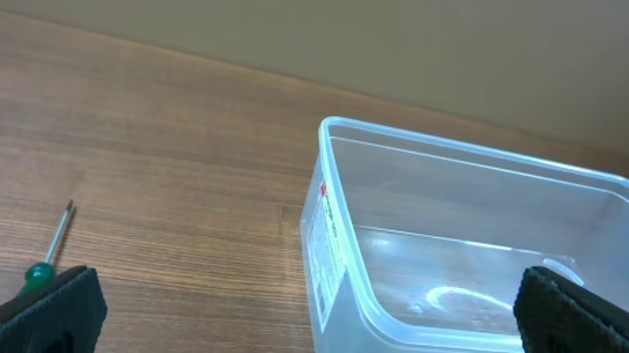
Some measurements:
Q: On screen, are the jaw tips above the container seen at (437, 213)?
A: nope
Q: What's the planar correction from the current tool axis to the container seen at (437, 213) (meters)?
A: right: 0.110 m / down: 0.164 m
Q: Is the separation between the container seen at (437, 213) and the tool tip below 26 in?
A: yep
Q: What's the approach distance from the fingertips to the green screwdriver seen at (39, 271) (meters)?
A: 0.122 m
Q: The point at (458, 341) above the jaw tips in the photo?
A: nope
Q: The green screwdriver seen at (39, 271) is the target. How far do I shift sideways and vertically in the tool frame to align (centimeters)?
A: left: 16.0 cm / down: 11.3 cm
